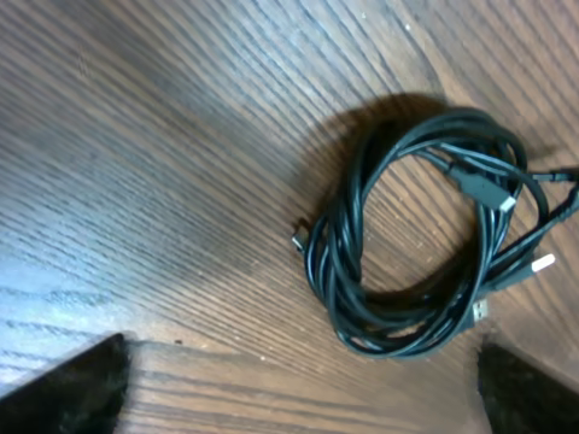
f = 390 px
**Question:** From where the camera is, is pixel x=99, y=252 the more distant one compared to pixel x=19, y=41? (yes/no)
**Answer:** Yes

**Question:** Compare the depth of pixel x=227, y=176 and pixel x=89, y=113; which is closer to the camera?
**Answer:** Pixel x=89, y=113

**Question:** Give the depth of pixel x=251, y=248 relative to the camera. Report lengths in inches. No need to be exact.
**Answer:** About 7 in

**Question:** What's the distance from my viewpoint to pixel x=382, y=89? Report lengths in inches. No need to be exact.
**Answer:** About 6 in

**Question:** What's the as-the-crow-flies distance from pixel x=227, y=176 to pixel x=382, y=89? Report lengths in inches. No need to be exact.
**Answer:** About 3 in

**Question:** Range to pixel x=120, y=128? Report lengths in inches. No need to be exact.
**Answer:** About 5 in

